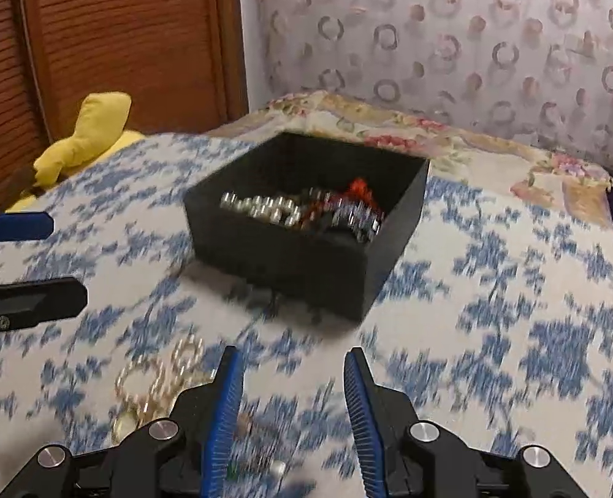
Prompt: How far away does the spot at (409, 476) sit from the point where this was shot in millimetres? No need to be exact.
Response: 67 mm.

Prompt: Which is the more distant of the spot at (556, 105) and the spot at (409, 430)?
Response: The spot at (556, 105).

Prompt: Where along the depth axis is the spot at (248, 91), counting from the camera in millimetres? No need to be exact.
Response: 2235 mm.

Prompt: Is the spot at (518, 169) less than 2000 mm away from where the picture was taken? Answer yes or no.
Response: Yes.

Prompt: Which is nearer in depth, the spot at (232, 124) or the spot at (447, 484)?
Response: The spot at (447, 484).

